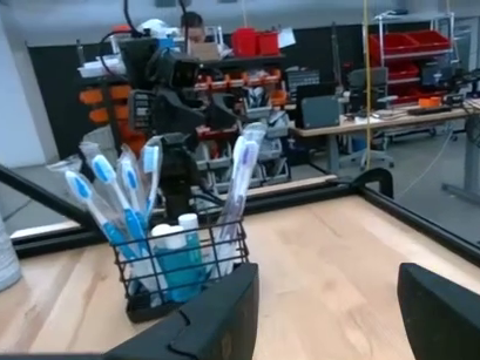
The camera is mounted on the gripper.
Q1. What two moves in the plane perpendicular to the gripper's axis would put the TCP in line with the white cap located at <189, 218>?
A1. 13.5cm left, then 11.2cm down

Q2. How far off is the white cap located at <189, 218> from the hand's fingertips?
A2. roughly 37.5cm

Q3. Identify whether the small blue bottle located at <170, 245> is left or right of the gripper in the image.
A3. left

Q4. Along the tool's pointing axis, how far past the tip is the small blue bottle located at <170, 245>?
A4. roughly 29.4cm

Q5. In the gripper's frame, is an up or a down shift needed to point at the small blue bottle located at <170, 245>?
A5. down

